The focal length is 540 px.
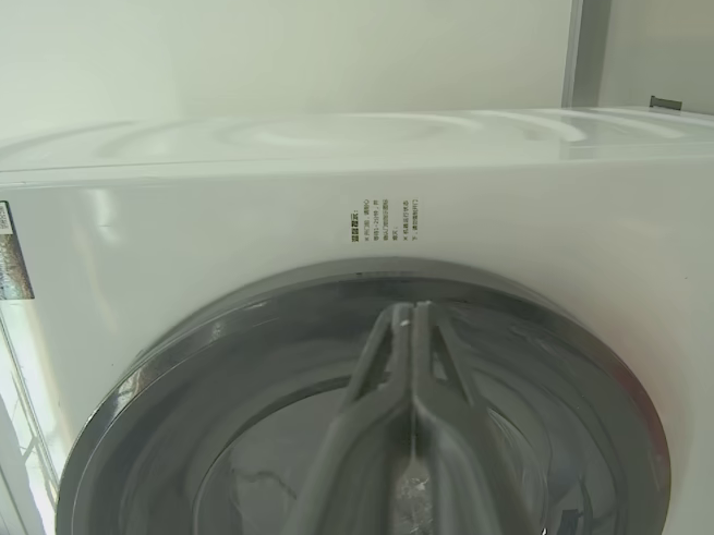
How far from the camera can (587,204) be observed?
1.219ft

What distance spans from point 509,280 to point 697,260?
15.4 cm

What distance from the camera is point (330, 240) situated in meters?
0.378

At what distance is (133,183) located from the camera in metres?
0.366

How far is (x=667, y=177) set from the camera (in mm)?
366

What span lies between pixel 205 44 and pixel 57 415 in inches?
24.15

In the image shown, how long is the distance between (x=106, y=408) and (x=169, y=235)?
0.134 metres

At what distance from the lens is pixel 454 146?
43.7 centimetres

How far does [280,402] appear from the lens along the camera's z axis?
1.367 feet

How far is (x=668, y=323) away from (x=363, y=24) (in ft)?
2.159

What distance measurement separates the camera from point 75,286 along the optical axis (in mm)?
390

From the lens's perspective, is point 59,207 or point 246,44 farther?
point 246,44

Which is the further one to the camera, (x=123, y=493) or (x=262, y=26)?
(x=262, y=26)

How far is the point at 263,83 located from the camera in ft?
2.861

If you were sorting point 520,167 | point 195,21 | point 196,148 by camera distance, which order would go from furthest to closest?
point 195,21 → point 196,148 → point 520,167

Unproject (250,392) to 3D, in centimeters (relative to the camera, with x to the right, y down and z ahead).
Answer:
(-7.8, 9.3, 40.8)

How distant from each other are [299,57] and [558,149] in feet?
1.862

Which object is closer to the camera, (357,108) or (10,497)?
(10,497)

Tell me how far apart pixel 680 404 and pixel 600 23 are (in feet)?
2.274

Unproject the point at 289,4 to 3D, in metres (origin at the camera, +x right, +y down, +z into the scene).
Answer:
(-0.096, -0.390, 0.838)

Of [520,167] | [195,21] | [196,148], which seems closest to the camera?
[520,167]

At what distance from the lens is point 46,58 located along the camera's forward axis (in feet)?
2.779

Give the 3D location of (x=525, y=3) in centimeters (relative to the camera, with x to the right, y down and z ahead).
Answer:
(26.9, -42.1, 84.4)
